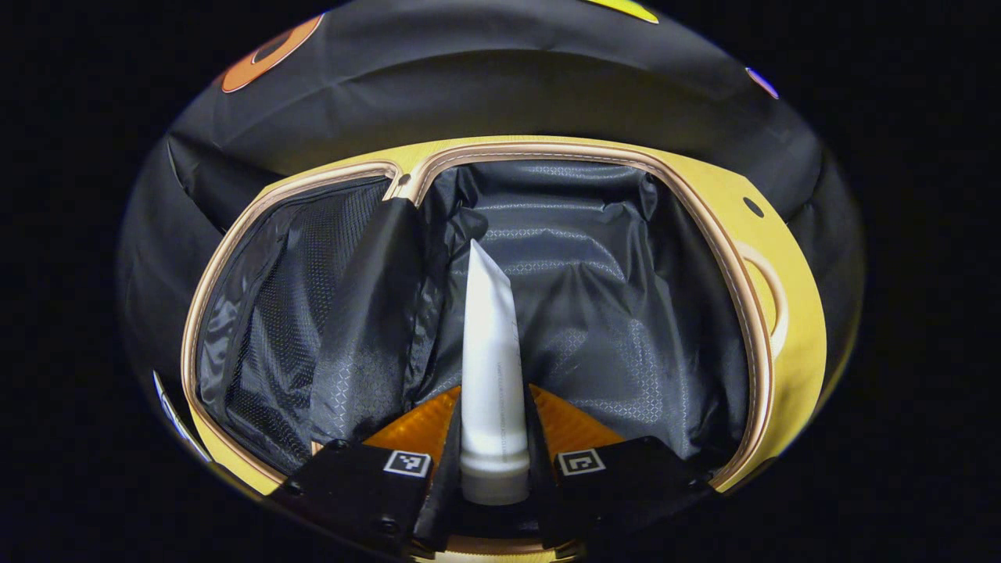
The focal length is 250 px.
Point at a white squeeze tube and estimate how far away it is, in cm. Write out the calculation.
Location: (489, 367)
Edge pixels: (461, 372), (522, 372)
Apparent size = 522 − 461 = 61 px
Actual size ≈ 3.1 cm
Distance = focal length × actual size / apparent size = 250 × 3.1 / 61 = 12.7 cm
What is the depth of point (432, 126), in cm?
27.8
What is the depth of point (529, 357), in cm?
15.2
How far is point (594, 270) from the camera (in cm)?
18.2
